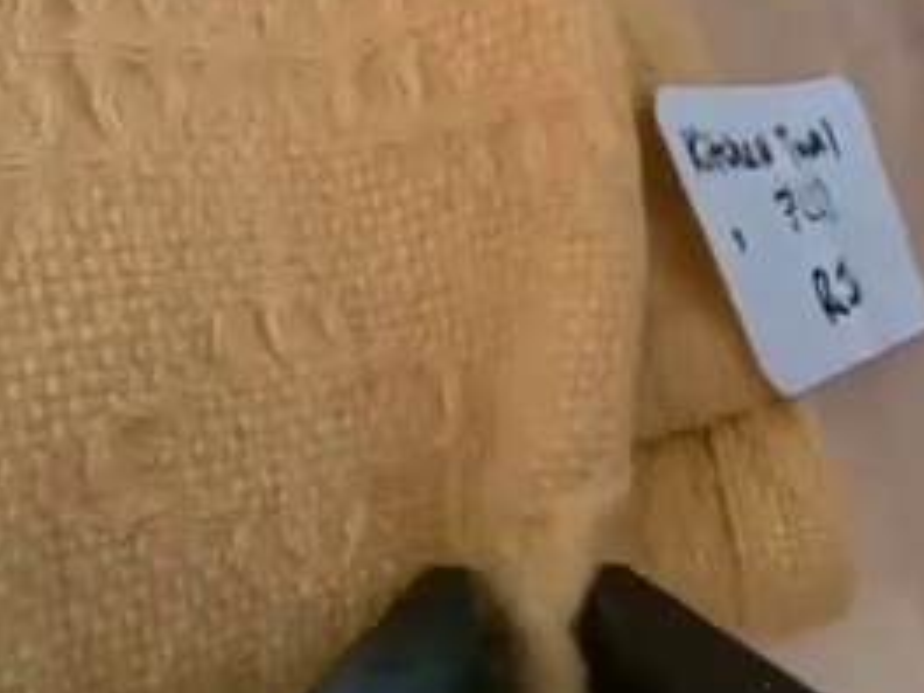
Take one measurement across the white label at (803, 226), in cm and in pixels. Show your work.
Real size ≈ 3.6 cm
Edges: (748, 84), (857, 365)
Apparent size = √((857 − 748)² + (365 − 84)²) = 301 px
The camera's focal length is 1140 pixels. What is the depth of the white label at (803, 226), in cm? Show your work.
Depth = focal length × real size ÷ apparent size = 1140 × 3.6 ÷ 301 = 13.6 cm
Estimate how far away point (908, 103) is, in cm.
14.9
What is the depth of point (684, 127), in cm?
12.8
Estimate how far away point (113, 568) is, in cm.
10.3
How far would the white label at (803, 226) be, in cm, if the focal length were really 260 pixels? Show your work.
Depth = focal length × real size ÷ apparent size = 260 × 3.6 ÷ 301 = 3.1 cm
